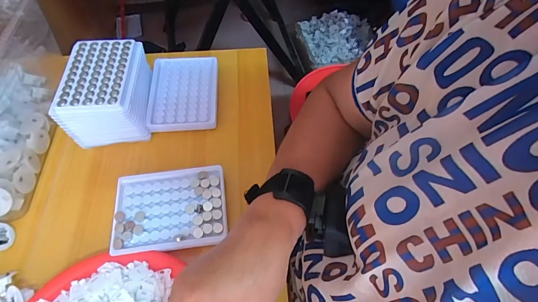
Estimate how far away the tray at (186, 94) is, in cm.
47.2
